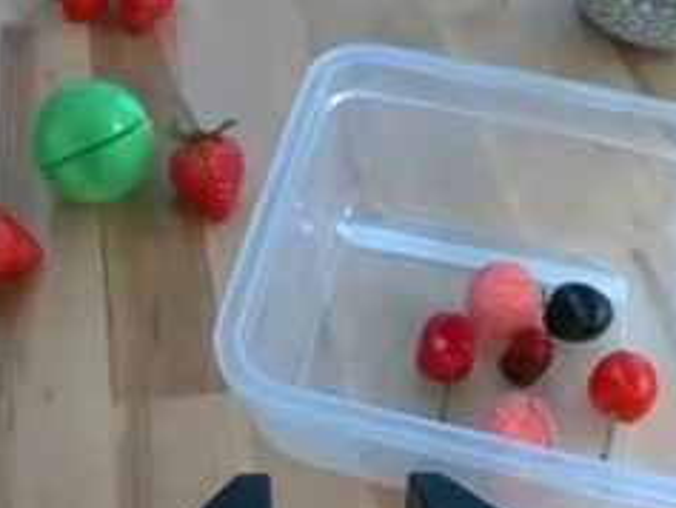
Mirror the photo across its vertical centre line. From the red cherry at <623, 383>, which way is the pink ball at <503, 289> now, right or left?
Right.
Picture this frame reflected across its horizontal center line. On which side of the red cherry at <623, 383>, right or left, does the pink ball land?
Left.
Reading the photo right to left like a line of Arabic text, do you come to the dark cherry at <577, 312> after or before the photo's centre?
Before.
